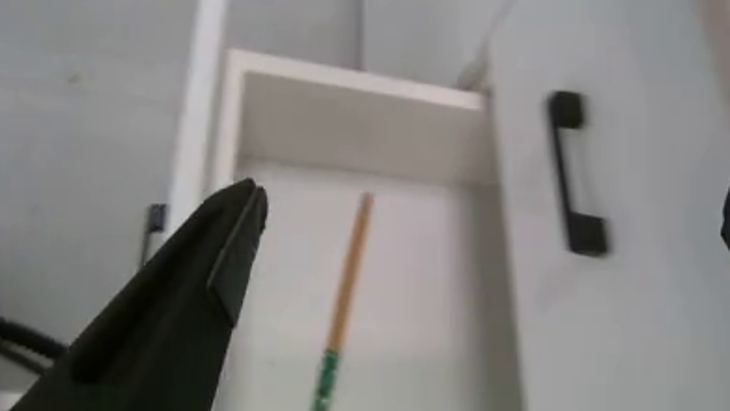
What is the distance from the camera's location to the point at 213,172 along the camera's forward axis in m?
0.427

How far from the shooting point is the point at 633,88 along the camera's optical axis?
0.304 m

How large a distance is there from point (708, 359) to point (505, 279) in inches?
13.93

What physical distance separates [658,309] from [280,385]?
335mm

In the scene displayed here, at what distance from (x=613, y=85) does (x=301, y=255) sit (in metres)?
0.326

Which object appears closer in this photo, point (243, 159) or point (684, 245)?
point (684, 245)

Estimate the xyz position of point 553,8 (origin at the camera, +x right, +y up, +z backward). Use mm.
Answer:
(129, 135, -405)

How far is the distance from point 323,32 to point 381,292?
2.136 feet

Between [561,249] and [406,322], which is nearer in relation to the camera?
[561,249]

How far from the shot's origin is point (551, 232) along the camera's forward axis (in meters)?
0.375

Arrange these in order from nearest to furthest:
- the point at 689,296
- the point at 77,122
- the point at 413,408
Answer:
the point at 689,296, the point at 413,408, the point at 77,122

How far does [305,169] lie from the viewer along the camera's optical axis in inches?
23.52

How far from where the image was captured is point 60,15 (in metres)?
1.049

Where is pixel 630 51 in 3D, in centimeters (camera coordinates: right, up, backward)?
(14.2, 8.3, -31.2)

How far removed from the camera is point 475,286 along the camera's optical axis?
0.578 meters

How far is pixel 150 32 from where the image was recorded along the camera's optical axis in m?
1.048

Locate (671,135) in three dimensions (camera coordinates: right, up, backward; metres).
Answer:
(0.143, 0.033, -0.269)

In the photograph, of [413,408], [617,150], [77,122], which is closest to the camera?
[617,150]

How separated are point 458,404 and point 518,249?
18.5cm

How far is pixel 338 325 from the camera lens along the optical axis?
1.765ft

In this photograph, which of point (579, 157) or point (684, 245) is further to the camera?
point (579, 157)

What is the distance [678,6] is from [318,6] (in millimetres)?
902

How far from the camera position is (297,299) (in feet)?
1.787
